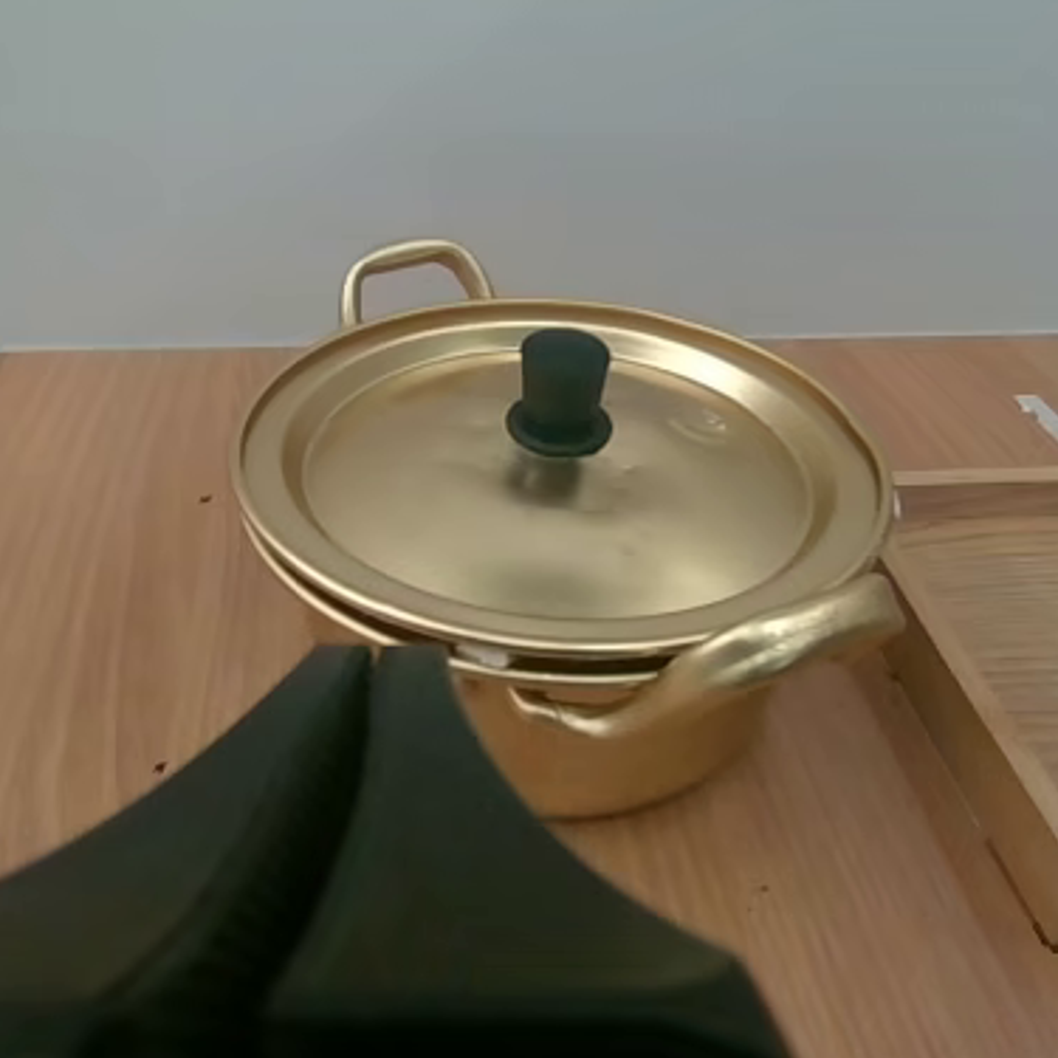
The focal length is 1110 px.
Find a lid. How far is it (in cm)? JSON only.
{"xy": [548, 478], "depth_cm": 27.4}
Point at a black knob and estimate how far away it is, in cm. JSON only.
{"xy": [554, 421], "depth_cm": 28.2}
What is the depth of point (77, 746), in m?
0.293
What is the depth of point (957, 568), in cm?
35.8
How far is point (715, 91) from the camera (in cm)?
45.4
